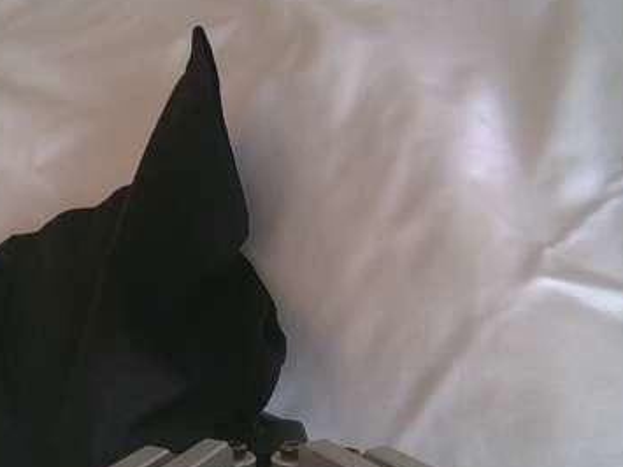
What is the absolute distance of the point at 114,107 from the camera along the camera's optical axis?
0.382 m

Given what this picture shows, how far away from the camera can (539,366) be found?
0.625 feet

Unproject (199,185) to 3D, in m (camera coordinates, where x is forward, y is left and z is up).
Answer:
(0.253, 0.042, 0.018)

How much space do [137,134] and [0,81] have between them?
192mm

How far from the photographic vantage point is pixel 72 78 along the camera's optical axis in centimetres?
42.7

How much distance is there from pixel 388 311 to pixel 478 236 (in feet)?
0.115

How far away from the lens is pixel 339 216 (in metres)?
0.241

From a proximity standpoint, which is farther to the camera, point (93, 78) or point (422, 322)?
point (93, 78)

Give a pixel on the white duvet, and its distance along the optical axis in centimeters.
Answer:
(508, 146), 22.3 centimeters

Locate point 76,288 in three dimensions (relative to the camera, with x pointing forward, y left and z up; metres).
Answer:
(0.308, 0.109, -0.025)

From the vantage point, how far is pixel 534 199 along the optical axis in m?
0.212

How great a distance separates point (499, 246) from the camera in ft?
0.687

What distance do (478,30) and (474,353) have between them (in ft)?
0.373

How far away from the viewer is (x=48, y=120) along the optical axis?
1.377 ft

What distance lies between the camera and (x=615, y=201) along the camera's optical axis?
202 mm

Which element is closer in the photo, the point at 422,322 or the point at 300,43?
the point at 422,322

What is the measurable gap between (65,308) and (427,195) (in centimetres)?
17.5

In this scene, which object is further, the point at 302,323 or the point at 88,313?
the point at 88,313
